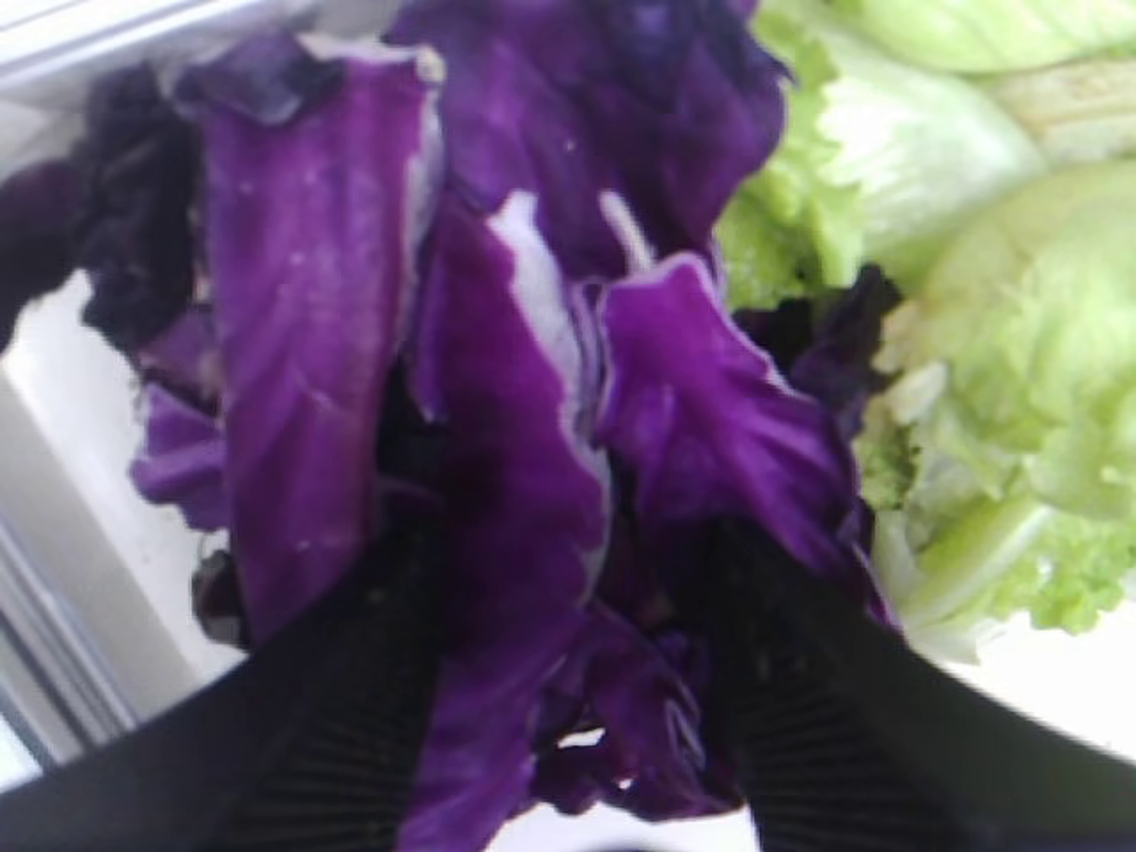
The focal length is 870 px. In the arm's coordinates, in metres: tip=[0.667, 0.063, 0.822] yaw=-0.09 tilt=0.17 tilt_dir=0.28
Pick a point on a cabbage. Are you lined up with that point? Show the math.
Cabbage: at (517, 535)
Spot straight below the gripper: (577, 585)
Error right in the picture ≈ -0.008 m
Error up in the picture ≈ 0.010 m
Picture right, in the arm's axes = (cos(yaw), sin(yaw)) = (cos(-0.09), sin(-0.09)) = (0.996, -0.090)
Picture up, in the arm's axes = (-sin(yaw), cos(yaw)) = (0.090, 0.996)
Move = error right × picture right + error up × picture up = -0.008 × (0.996, -0.090) + 0.010 × (0.090, 0.996) = (-0.007, 0.011) m
Target = tip + move = (0.667, 0.063) + (-0.007, 0.011) = (0.660, 0.074) m
Distance to move = √((-0.007)² + 0.011²) = 0.013 m
Lined up (within 0.02 m)? 0.013 < 0.02, so yes
